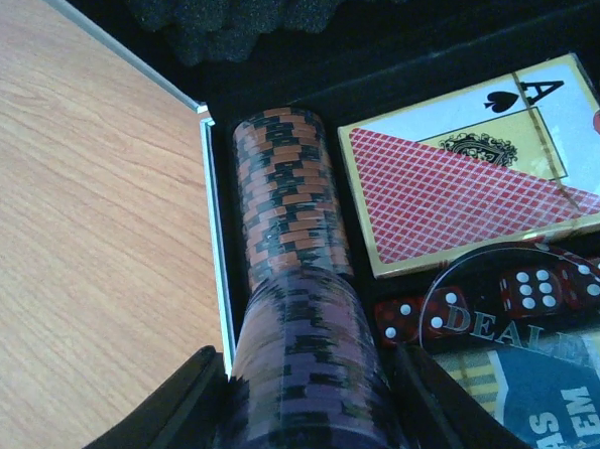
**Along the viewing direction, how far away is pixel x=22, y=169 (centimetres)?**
24.9 cm

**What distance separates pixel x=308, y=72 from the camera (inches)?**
6.1 in

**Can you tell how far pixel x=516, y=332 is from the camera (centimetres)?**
12.0 cm

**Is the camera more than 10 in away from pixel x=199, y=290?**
No

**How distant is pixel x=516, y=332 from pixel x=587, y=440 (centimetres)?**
3.2 cm

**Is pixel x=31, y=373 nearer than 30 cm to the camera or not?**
Yes

